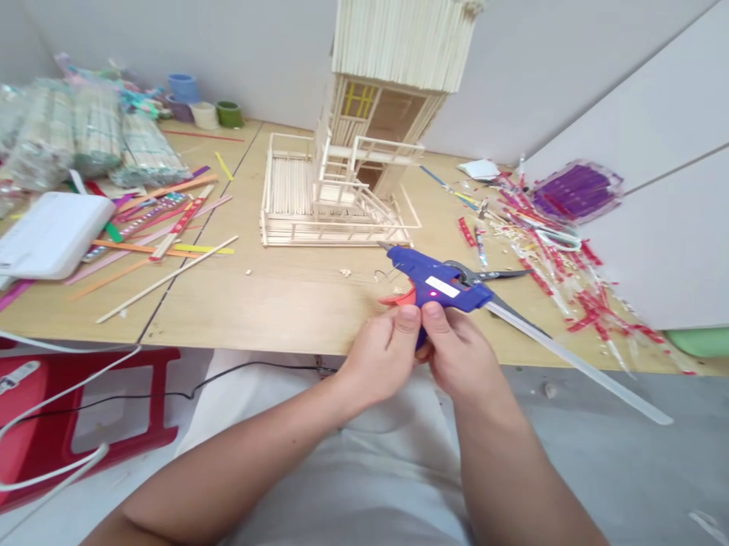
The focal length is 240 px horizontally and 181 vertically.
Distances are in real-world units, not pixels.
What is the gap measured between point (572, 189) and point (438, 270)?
0.55 meters

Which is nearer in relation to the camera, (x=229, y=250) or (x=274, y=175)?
(x=229, y=250)

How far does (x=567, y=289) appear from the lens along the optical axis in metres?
0.45

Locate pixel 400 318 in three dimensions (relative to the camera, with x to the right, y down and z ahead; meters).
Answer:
(0.028, 0.049, 0.201)

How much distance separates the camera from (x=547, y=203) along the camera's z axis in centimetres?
58.5

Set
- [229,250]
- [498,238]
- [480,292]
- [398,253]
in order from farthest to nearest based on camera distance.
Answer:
[498,238]
[229,250]
[398,253]
[480,292]

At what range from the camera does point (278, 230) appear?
1.122 ft

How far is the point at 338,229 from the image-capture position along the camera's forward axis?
0.37m

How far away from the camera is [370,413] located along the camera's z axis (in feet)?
1.23

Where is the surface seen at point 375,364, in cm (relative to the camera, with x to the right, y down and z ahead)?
(0.8, 9.6, 19.1)

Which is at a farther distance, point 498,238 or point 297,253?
point 498,238

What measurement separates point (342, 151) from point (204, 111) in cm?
33.8

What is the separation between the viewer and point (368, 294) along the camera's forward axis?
32.9 cm

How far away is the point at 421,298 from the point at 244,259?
234mm

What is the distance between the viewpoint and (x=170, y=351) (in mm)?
718

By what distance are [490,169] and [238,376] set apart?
804 mm

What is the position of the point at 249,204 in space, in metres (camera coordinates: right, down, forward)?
(-0.182, -0.144, 0.357)

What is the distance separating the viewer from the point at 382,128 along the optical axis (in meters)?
0.41

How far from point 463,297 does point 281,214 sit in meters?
0.30

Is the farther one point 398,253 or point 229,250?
point 229,250

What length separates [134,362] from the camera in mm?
593

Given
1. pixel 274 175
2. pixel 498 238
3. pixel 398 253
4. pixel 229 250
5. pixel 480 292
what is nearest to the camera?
pixel 480 292

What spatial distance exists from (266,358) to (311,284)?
0.606 ft
